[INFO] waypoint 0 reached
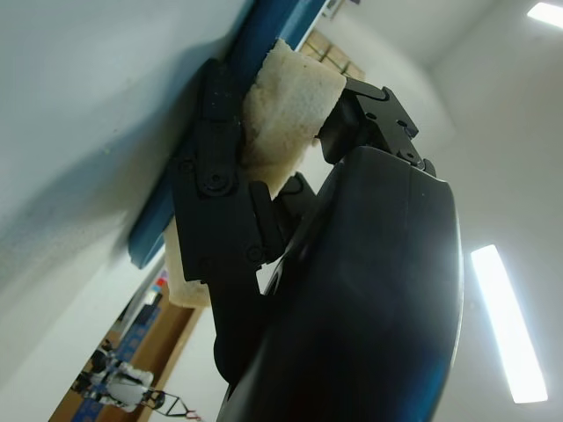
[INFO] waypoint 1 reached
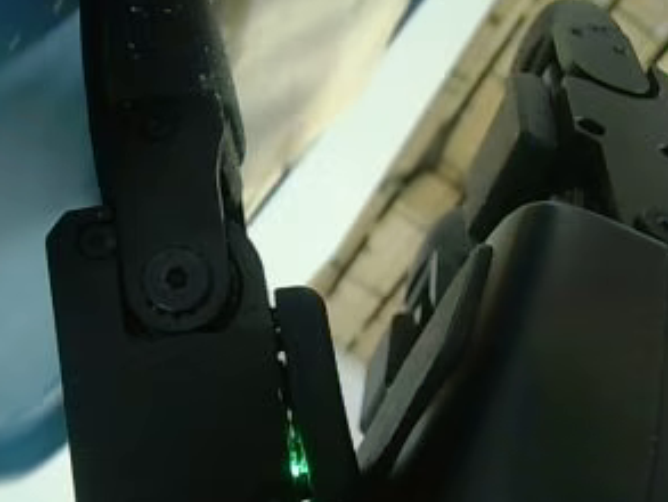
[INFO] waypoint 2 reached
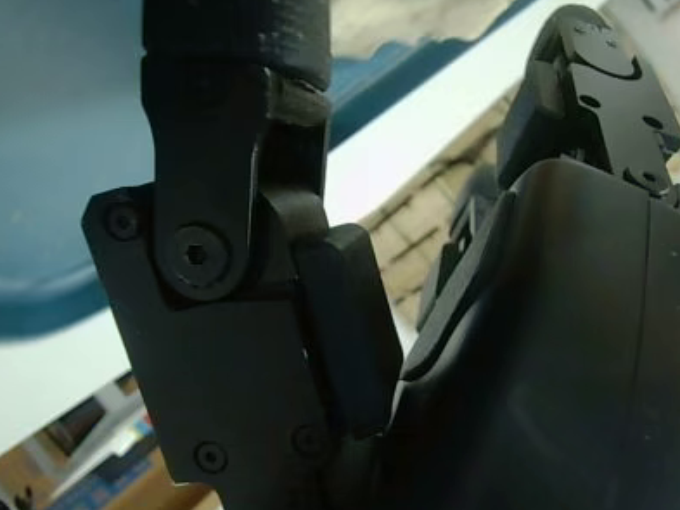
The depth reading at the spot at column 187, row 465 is 0.3 feet.
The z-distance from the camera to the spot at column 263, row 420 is 0.3 feet.
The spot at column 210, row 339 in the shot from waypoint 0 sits 11.2 feet from the camera.
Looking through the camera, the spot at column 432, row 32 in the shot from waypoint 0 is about 11.8 feet away.
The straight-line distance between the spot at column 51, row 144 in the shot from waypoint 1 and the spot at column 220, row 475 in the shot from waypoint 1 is 0.3 feet.
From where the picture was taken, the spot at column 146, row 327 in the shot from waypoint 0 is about 10.2 feet away.
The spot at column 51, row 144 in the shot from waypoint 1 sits 0.4 feet from the camera.
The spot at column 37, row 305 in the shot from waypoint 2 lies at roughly 0.6 feet from the camera.
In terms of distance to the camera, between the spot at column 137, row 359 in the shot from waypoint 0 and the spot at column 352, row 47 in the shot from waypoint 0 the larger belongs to the spot at column 352, row 47 in the shot from waypoint 0.
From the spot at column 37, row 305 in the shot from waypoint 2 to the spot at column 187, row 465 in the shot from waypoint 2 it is 0.4 feet.
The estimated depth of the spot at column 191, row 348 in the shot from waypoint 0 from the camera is 10.6 feet.
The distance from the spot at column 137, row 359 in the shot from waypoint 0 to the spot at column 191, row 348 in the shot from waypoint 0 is 2.0 feet.
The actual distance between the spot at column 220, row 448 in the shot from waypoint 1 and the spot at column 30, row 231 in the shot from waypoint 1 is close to 0.3 feet.
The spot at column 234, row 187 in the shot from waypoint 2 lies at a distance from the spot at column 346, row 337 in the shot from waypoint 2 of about 0.1 feet.
